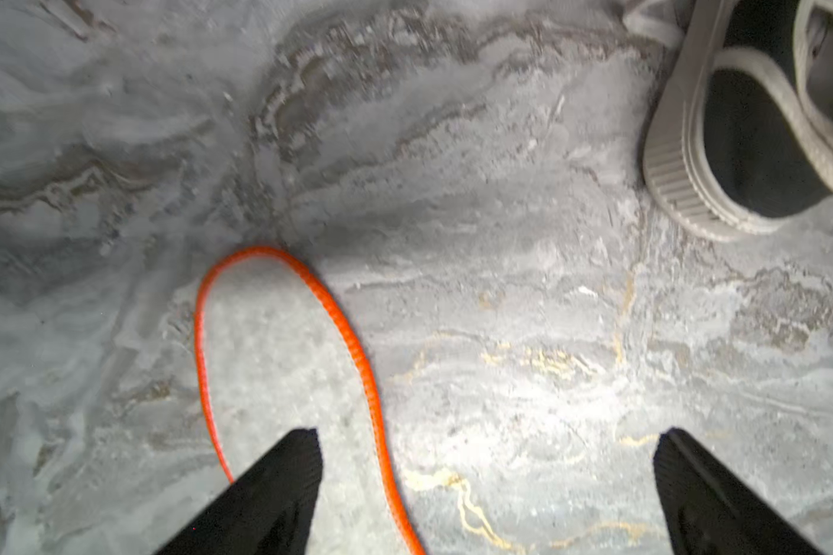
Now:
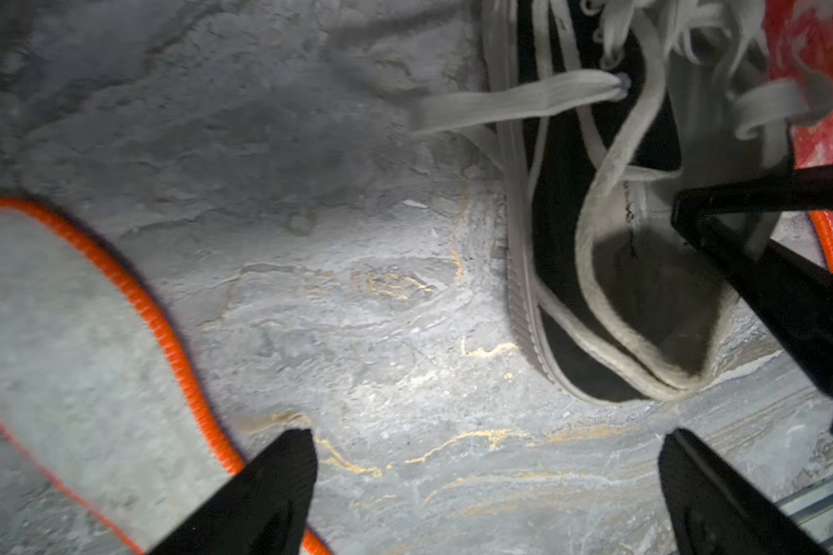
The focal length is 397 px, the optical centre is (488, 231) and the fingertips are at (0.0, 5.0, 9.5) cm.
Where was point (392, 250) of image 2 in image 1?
[563, 331]
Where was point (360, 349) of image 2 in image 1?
[523, 421]
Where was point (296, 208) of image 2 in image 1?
[489, 283]
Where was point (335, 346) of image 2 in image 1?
[502, 415]
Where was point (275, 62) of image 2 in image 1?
[492, 159]
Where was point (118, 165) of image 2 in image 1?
[357, 230]
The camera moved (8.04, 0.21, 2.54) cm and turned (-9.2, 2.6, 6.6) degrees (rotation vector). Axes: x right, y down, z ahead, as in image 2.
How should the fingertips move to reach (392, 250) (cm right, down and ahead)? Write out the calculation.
Match in image 1: (563, 331)
Lens distortion: small
Without the rotation = (563, 331) rotated by (9.2, -2.6, -6.6) degrees = (550, 257)
Disparity in x = 550 - 392 = 158 px
Pixels from centre = 550 - 488 = 62 px
Depth = (focal length × move right - pixels from centre × move ahead) / disparity = (397 × 8.04 - 62 × 2.54) / 158 = (3191.88 - 157.48) / 158 = 3034.4 / 158 = 19.2 cm
Right of the camera = (x - centre x) × depth / focal length = (392 - 488) × 19.2 / 397 = -4.6 cm
Down from the camera = (y - centre y) × depth / focal length = (250 - 231) × 19.2 / 397 = 0.9 cm
Offset = (right, down, depth) - fingertips = (-4.6, 0.9, 19.2) - (0.0, 5.0, 9.5) = (-4.6, -4.1, 9.7) cm
If I closed now, would that point be between the fingertips? no
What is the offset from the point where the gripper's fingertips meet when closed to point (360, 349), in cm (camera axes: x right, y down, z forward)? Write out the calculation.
Match in image 1: (523, 421)
Lens distortion: small
Without the rotation = (523, 421) rotated by (9.2, -2.6, -6.6) degrees = (520, 343)
Disparity in x = 520 - 360 = 160 px
Pixels from centre = 520 - 488 = 32 px
Depth = (focal length × move right - pixels from centre × move ahead) / disparity = (397 × 8.04 - 32 × 2.54) / 160 = (3191.88 - 81.28) / 160 = 3110.6 / 160 = 19.4 cm
Right of the camera ≈ -6.3 cm
Down from the camera ≈ 5.4 cm
Offset = (right, down, depth) - fingertips = (-6.3, 5.4, 19.4) - (0.0, 5.0, 9.5) = (-6.3, 0.4, 9.9) cm
If I closed now, would that point be between the fingertips? no
